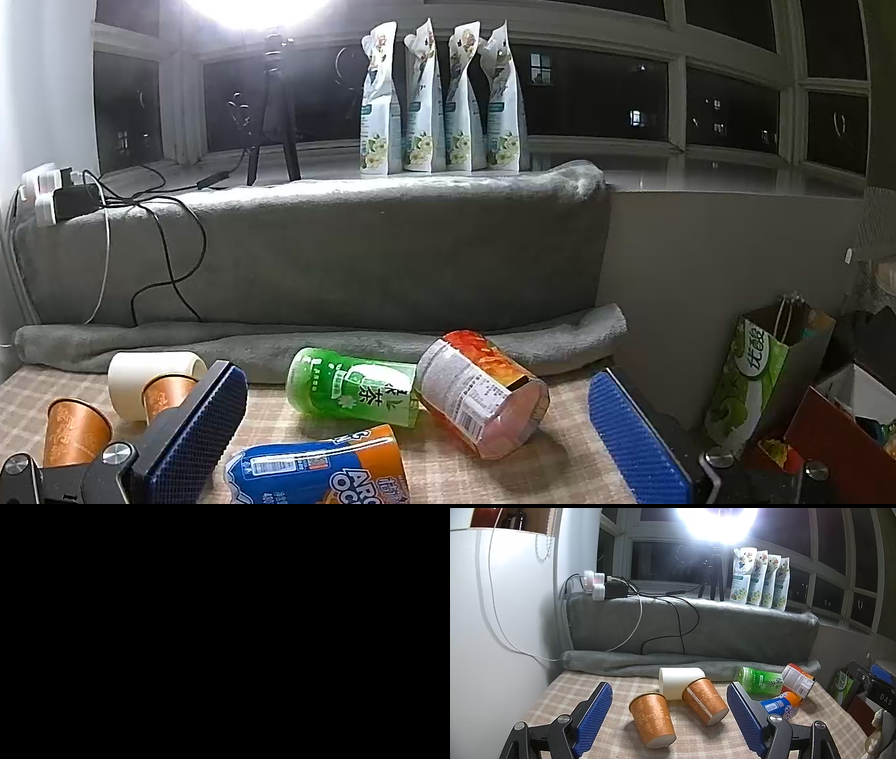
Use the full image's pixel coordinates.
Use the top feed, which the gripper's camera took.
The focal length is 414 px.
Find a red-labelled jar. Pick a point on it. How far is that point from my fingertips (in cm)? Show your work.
Where the fingertips would meet: at (418, 364), depth ≈ 12.9 cm
Red-labelled jar: at (477, 397), depth ≈ 29.5 cm
Forward = object depth - fingertip depth = 29.5 - 12.9 = 16.6 cm
Right of the fingertips ≈ 4.5 cm
Down from the fingertips ≈ 7.4 cm
Total distance = sqrt(forward^2 + right^2 + down^2) = sqrt(16.6^2 + 4.5^2 + 7.4^2) = 18.7 cm
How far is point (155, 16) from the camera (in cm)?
88.7
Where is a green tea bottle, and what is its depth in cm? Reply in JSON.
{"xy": [356, 387], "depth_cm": 33.9}
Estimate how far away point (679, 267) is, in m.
0.460
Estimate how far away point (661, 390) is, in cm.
53.0
